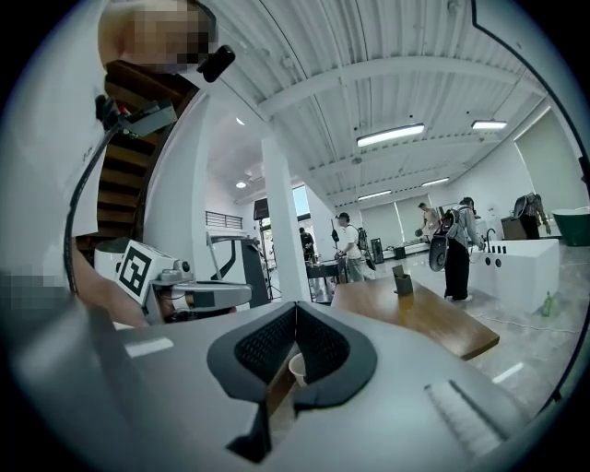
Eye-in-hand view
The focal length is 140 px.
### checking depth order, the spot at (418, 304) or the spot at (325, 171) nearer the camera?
The spot at (418, 304) is in front.

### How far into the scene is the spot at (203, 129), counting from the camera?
31.9 inches.

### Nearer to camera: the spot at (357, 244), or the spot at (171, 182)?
The spot at (171, 182), by the look of it.

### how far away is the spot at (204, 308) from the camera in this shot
The camera is 5.1 inches from the spot at (204, 308).

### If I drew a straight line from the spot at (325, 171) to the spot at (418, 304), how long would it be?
It's about 118.5 inches.

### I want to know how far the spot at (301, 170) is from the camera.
103.7 inches.

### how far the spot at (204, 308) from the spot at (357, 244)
The distance is about 104.6 inches.

